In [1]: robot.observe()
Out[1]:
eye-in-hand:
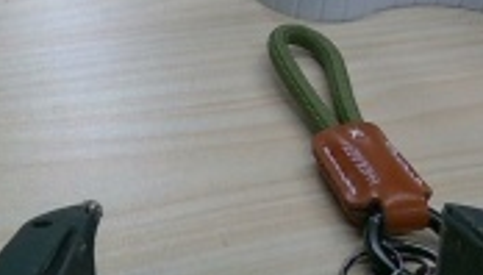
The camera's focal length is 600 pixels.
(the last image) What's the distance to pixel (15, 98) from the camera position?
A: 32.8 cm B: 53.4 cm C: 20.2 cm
C
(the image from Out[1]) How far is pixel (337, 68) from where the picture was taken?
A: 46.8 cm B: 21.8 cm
B
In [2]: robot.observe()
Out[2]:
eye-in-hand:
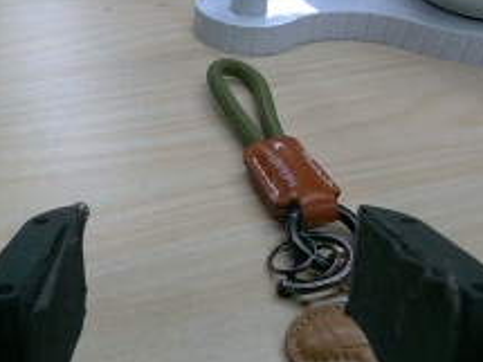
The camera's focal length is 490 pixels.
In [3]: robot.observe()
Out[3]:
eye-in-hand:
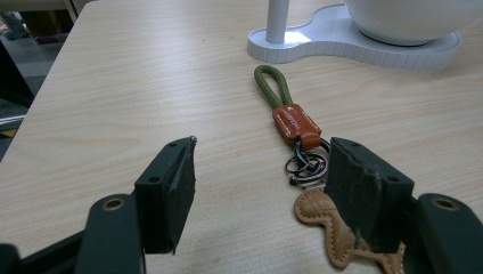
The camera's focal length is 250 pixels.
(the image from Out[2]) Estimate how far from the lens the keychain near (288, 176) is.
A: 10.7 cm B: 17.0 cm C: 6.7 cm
B
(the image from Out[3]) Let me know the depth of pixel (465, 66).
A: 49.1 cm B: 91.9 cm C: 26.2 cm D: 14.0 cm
C
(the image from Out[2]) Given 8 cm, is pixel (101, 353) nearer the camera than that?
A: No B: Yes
A
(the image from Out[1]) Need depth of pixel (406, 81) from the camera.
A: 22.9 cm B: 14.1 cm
A
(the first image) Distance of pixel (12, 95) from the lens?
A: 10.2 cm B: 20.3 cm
B
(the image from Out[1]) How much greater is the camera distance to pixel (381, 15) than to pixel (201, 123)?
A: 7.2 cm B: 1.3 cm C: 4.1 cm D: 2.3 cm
A
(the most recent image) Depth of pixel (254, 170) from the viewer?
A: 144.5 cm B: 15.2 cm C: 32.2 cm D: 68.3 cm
B
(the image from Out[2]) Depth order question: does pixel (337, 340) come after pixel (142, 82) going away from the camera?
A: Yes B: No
B
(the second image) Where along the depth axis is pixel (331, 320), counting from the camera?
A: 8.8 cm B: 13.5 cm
B
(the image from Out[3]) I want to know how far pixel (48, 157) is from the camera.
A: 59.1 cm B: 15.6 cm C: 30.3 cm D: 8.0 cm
B
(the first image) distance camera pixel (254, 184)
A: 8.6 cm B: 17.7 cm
B
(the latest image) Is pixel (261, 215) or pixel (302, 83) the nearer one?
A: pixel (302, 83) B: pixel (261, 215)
B
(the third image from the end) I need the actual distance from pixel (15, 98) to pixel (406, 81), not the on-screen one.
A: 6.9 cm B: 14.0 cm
B
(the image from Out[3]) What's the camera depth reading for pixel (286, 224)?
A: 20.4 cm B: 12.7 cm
B
